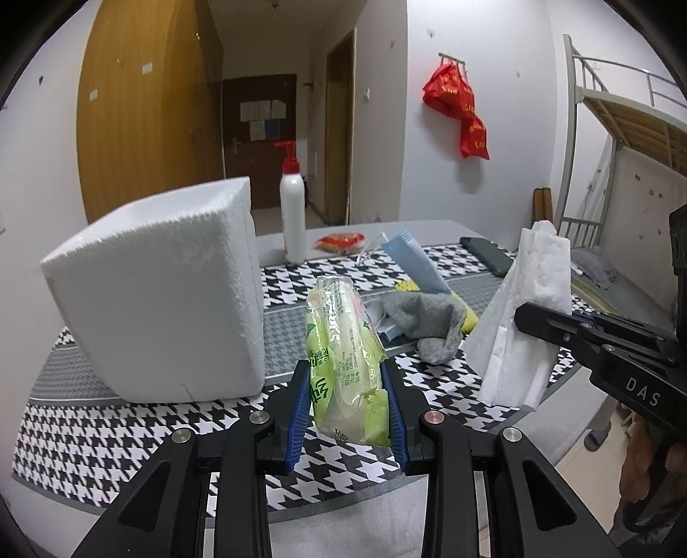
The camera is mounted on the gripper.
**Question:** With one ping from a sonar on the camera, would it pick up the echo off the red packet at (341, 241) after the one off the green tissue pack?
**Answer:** Yes.

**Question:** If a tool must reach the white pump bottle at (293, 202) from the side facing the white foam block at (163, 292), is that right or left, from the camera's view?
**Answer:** Left.

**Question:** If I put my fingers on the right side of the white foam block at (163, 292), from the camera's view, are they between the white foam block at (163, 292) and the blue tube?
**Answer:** Yes.

